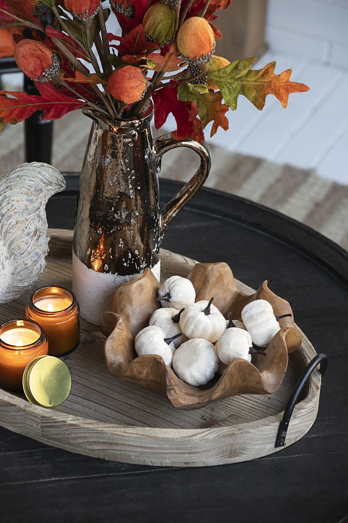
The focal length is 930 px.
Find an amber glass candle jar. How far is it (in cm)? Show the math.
Pixel: (56, 318)
Endpoints: (43, 287), (70, 351)
Span in pixels = √((70 - 43)² + (351 - 287)²) = 69 px
Real span ≈ 9.1 cm
Depth = focal length × real span / span in pixels = 930 × 9.1 / 69 = 122.7 cm
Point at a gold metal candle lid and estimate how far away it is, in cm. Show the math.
Pixel: (47, 381)
Endpoints: (44, 355), (49, 408)
Span in pixels = √((49 - 44)² + (408 - 355)²) = 53 px
Real span ≈ 6.4 cm
Depth = focal length × real span / span in pixels = 930 × 6.4 / 53 = 112.3 cm
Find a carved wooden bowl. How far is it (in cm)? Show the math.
Pixel: (163, 375)
Endpoints: (102, 330), (297, 347)
Span in pixels = √((297 - 102)² + (347 - 330)²) = 196 px
Real span ≈ 24.2 cm
Depth = focal length × real span / span in pixels = 930 × 24.2 / 196 = 114.8 cm
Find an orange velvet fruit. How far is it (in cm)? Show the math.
Pixel: (36, 60)
Endpoints: (16, 44), (55, 75)
Span in pixels = √((55 - 16)² + (75 - 44)²) = 50 px
Real span ≈ 5.6 cm
Depth = focal length × real span / span in pixels = 930 × 5.6 / 50 = 104.2 cm
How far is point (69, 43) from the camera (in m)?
1.072
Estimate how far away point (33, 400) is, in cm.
112.6
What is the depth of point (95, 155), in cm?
117.6
